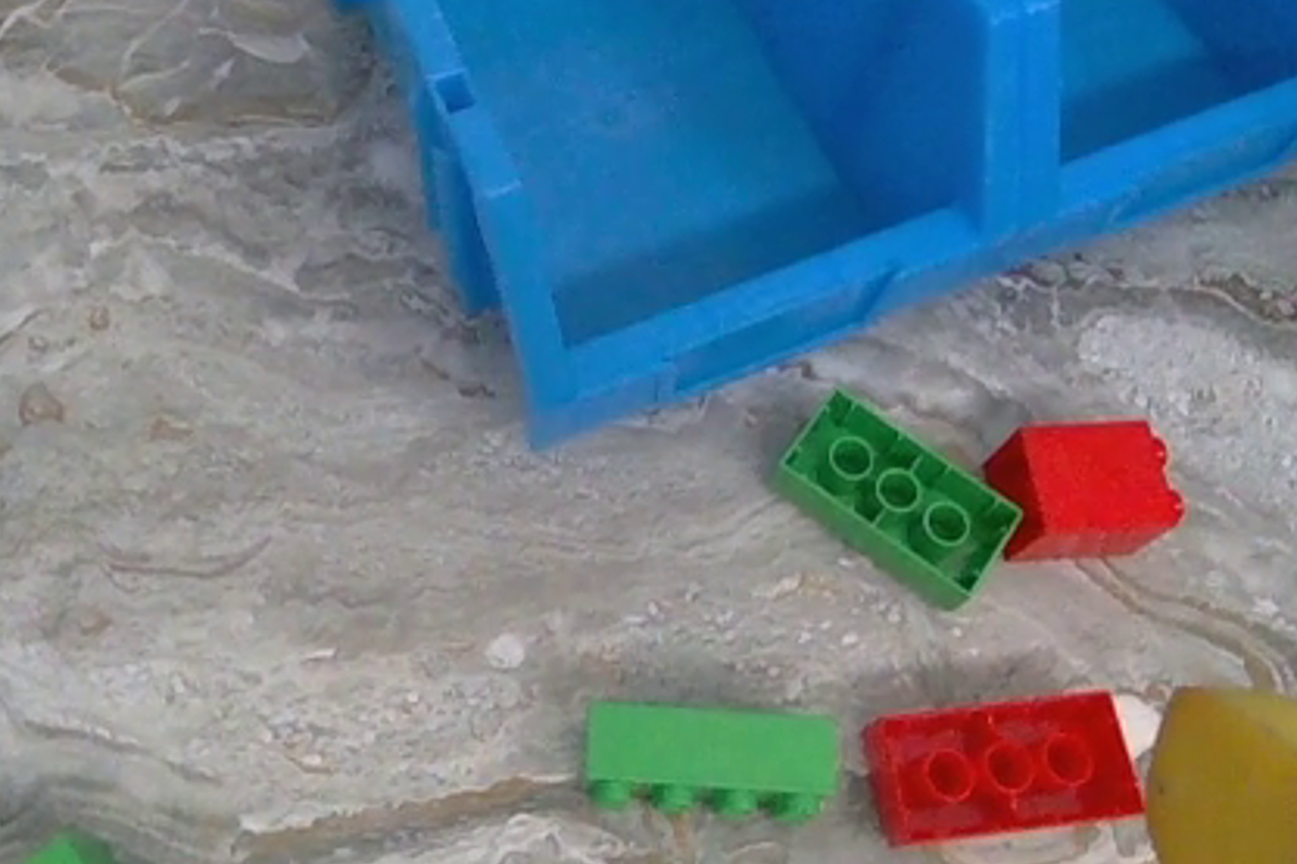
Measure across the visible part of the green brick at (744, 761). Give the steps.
Real span: about 6.5 cm
Endpoints: (586, 752), (841, 768)
Span in pixels = sqrt((841 - 586)^2 + (768 - 752)^2) = 256 px
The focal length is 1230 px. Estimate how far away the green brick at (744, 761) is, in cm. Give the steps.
Distance from the camera = focal length * real span / span in pixels = 1230 * 6.5 / 256 = 31.2 cm
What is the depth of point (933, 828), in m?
0.318
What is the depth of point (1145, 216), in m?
0.395
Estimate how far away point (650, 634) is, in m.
0.356
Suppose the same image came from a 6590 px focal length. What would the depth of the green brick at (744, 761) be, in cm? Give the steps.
Distance from the camera = focal length * real span / span in pixels = 6590 * 6.5 / 256 = 167.3 cm
